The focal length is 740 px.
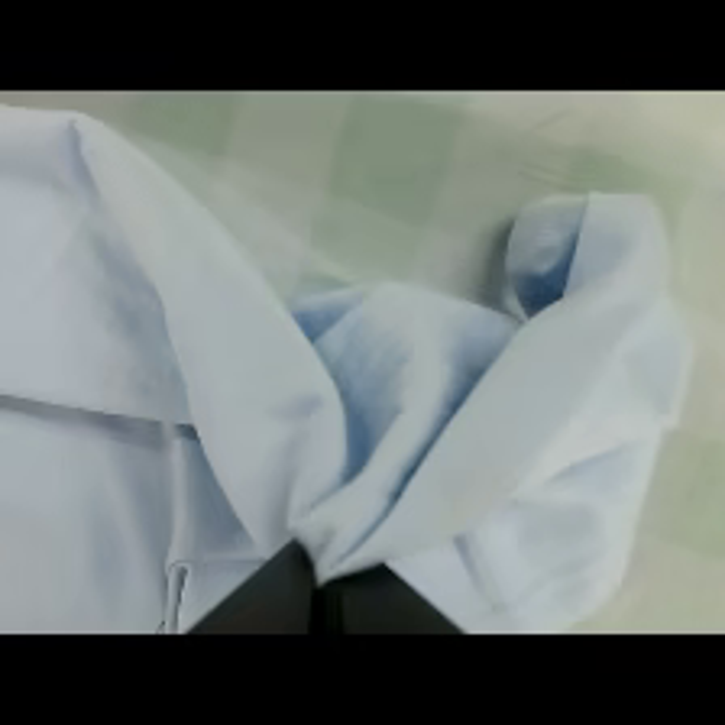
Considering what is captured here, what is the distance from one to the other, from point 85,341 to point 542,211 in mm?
168

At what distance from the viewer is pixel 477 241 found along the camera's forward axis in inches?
10.61

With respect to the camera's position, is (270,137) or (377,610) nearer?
(377,610)

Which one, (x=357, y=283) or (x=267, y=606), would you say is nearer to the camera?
(x=267, y=606)

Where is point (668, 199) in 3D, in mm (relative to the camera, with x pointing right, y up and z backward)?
(121, 70, -255)

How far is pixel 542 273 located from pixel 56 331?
17.4 cm

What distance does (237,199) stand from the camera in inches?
11.13

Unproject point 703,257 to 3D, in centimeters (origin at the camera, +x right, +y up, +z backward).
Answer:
(13.4, 5.0, -25.6)

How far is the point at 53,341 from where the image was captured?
10.58 inches

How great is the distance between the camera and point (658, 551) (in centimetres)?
27.7

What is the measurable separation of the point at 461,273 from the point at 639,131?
7.5 cm

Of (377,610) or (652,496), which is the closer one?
(377,610)

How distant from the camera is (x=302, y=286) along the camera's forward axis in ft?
0.929

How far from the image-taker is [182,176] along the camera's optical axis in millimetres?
284

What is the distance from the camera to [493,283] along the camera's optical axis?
0.271 meters

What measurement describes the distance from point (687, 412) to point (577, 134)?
10.6 cm

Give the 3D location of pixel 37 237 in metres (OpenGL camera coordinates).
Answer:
(-0.099, 0.059, -0.266)

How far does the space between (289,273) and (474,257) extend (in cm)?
6.9

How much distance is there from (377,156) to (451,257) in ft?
0.149

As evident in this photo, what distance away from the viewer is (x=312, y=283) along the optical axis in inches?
11.12

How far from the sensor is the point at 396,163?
27.0cm
